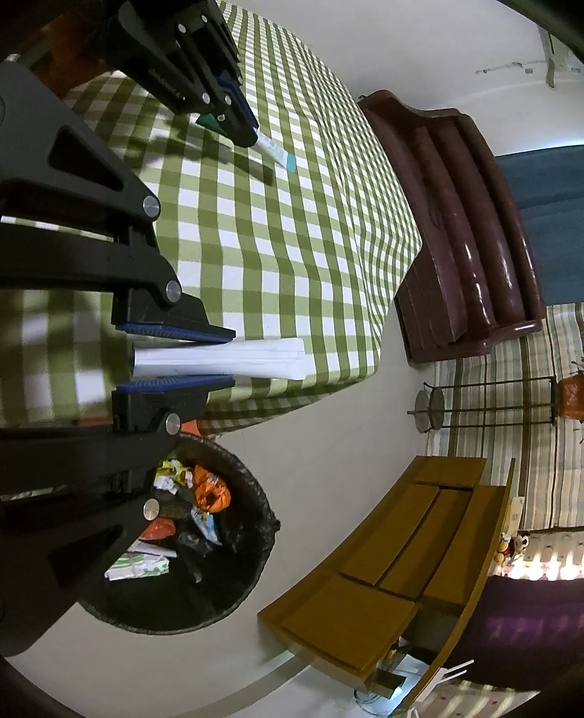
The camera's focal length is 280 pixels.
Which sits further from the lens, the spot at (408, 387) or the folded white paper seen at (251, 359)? the spot at (408, 387)
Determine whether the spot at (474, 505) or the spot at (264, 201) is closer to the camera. the spot at (264, 201)
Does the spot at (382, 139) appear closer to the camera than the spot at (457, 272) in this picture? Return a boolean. true
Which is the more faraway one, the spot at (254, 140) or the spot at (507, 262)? the spot at (507, 262)
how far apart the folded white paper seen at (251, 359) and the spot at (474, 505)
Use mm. 1303 mm
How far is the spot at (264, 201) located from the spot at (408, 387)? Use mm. 1609 mm
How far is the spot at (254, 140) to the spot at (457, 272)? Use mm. 1880 mm
